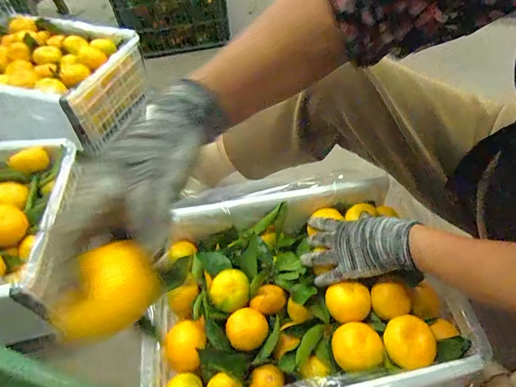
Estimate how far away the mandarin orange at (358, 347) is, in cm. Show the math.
Opposite edges: (331, 347), (384, 347)
Real size ≈ 6.8 cm
Size in the image = 384 - 331 = 53 px
Focal length ≈ 350 px
Distance = focal length × real size / size in the image = 350 × 6.8 / 53 = 44.9 cm
